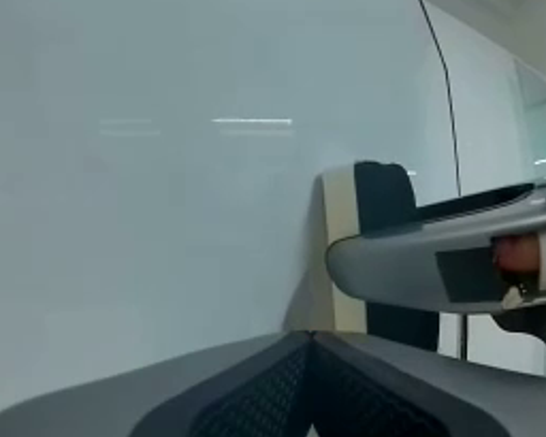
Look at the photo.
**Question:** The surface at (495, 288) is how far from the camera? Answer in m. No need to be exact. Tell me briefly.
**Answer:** From the lens, the surface at (495, 288) is about 0.10 m away.

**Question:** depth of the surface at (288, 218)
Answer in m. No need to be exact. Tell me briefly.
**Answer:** The distance between the lens and the surface at (288, 218) is 0.15 m.

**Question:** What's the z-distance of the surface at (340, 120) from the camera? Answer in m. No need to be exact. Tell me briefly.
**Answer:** The surface at (340, 120) lies at roughly 0.20 m from the camera.

